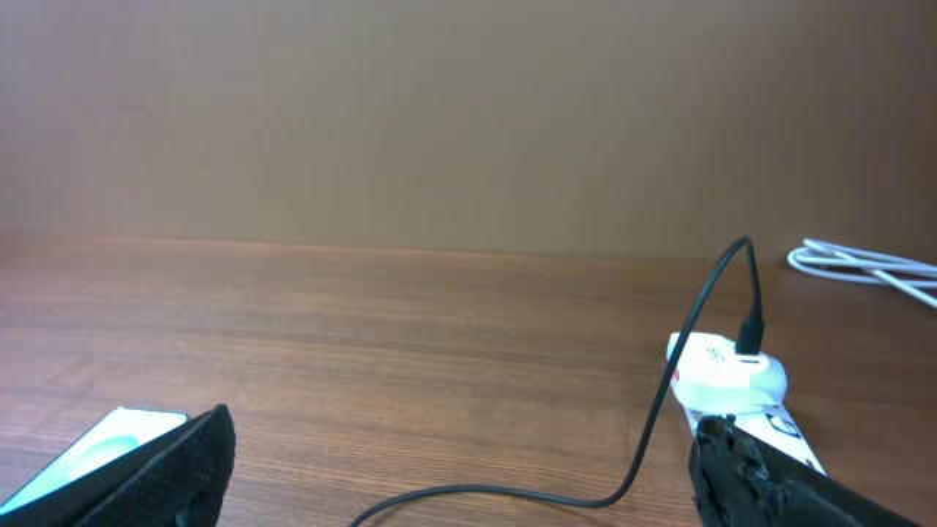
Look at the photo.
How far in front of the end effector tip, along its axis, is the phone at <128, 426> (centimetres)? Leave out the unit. 19.8
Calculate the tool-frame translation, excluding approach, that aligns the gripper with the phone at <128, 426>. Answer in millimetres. left 255; down 190
